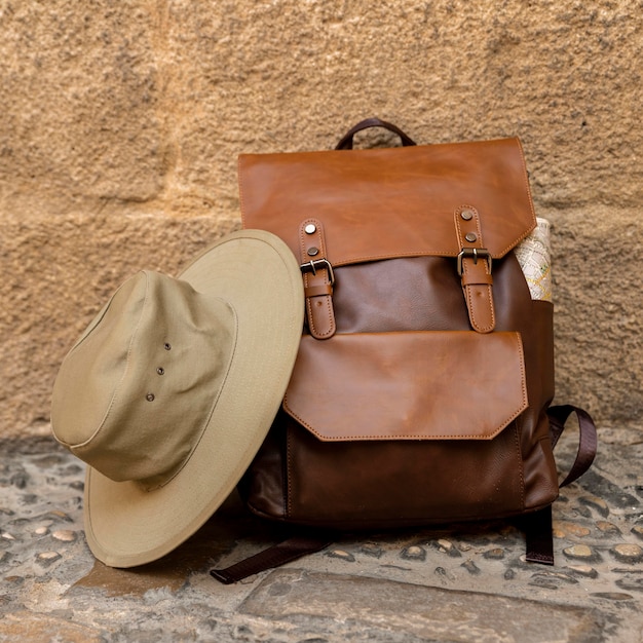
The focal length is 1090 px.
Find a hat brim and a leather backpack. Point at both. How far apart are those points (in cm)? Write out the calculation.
Hat brim: pixel (232, 415), depth ≈ 106.5 cm
Leather backpack: pixel (410, 345), depth ≈ 109.8 cm
Gap in the image plane ≈ 18.8 cm
Depth gap = 109.8 - 106.5 = 3.3 cm
Total distance = √(gap in the image plane² + depth gap²) = √(18.8² + 3.3²) = 19.1 cm
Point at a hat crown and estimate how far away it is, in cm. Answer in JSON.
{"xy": [144, 380], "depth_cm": 103.9}
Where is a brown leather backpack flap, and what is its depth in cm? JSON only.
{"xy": [391, 198], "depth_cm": 117.8}
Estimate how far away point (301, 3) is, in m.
1.308
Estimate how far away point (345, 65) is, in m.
1.327
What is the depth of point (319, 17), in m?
1.311
